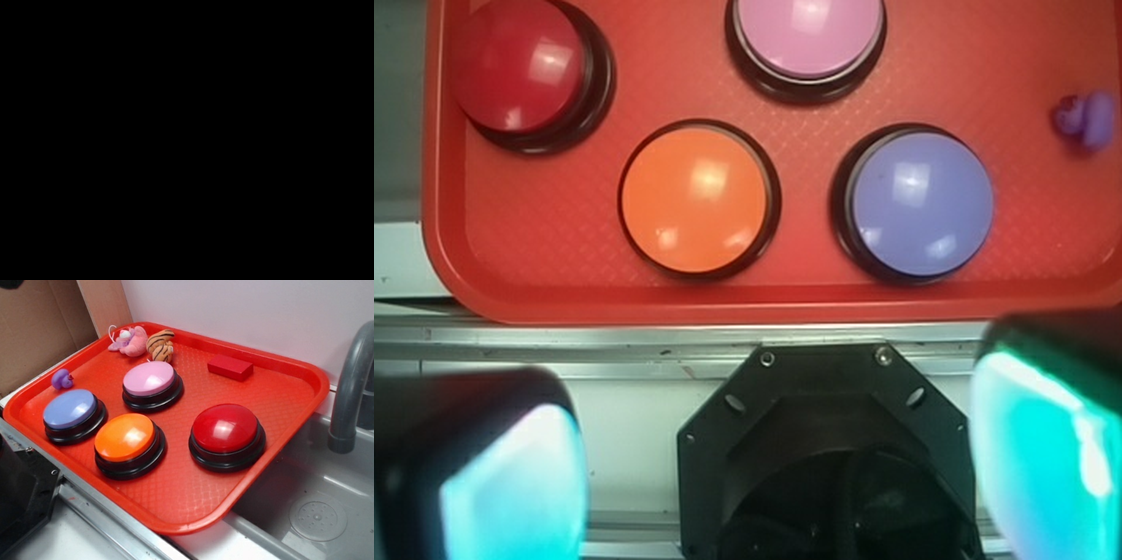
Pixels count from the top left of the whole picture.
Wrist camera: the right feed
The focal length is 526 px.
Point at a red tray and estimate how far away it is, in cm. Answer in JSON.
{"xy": [457, 217], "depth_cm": 29.2}
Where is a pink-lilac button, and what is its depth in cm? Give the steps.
Location: (810, 13)
Endpoints: (733, 10), (882, 10)
Span in the image = 882 - 733 = 149 px
Real span ~ 7.6 cm
Depth = focal length * real span / span in the image = 526 * 7.6 / 149 = 26.8 cm
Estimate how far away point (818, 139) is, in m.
0.29
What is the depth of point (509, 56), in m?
0.26
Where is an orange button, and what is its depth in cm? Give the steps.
Location: (696, 198)
Endpoints: (619, 199), (779, 199)
Span in the image = 779 - 619 = 160 px
Real span ~ 8.0 cm
Depth = focal length * real span / span in the image = 526 * 8.0 / 160 = 26.3 cm
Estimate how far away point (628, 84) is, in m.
0.29
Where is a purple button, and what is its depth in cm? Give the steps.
Location: (920, 202)
Endpoints: (909, 281), (928, 128)
Span in the image = sqrt((928 - 909)**2 + (281 - 128)**2) = 154 px
Real span ~ 7.7 cm
Depth = focal length * real span / span in the image = 526 * 7.7 / 154 = 26.3 cm
